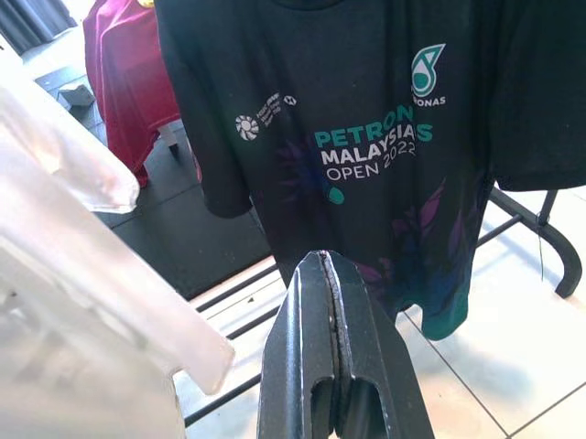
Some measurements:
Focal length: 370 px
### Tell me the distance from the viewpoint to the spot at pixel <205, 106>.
42.0 centimetres

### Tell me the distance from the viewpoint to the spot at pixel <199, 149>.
45.6 centimetres

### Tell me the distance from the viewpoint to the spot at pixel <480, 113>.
39.3 centimetres

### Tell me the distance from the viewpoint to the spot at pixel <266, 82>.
39.6 centimetres

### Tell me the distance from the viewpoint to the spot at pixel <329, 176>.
47.1 centimetres

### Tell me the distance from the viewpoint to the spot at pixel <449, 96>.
36.9 centimetres

